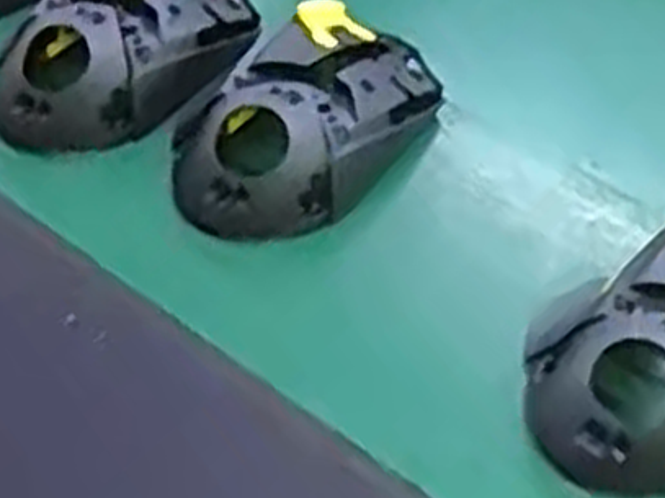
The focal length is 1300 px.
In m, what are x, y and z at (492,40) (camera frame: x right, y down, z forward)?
(0.106, -0.139, 0.863)

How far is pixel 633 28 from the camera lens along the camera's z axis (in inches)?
30.83

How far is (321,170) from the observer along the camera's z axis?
17.67 inches

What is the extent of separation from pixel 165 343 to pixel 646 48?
47.5 cm

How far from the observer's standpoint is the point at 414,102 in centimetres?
47.9

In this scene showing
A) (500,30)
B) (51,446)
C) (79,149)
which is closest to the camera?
(51,446)

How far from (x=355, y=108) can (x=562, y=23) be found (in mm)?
386

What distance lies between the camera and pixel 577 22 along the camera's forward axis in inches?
31.72

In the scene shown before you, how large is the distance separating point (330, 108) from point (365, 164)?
2.4 centimetres

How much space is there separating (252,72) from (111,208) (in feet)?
0.253

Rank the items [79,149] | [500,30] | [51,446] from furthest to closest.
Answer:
1. [500,30]
2. [79,149]
3. [51,446]

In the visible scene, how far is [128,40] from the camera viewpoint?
0.472 m

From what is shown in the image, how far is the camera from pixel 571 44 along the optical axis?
818mm

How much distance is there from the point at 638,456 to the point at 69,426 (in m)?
0.167

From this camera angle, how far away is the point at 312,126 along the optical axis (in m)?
0.447

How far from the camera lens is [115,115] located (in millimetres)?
468

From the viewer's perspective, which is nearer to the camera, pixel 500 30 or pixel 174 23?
pixel 174 23

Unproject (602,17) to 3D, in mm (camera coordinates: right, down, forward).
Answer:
(163, -141, 791)

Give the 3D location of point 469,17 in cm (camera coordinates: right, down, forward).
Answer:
(9.1, -15.5, 86.6)

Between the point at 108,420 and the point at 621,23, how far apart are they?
0.504 meters

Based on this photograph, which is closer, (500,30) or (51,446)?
(51,446)

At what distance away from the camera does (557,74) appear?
2.732ft
